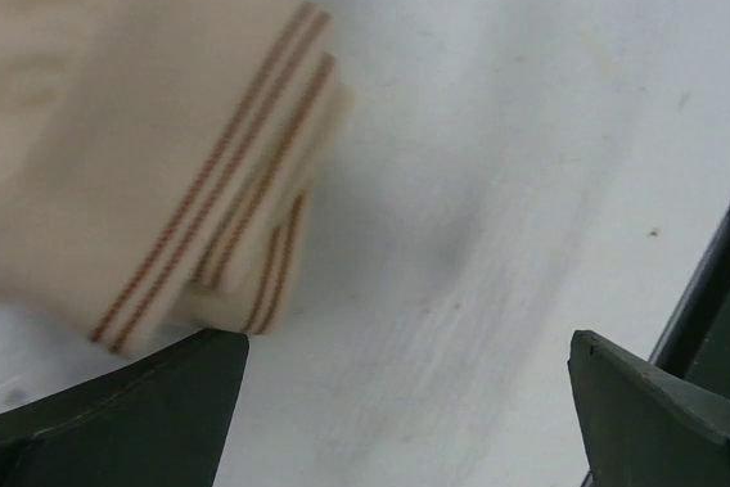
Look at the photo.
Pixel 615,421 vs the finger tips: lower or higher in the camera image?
Lower
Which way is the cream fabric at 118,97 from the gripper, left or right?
Left
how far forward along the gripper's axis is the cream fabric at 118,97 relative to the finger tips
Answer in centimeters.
0.7 centimetres
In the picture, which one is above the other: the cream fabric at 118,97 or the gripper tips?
The cream fabric at 118,97
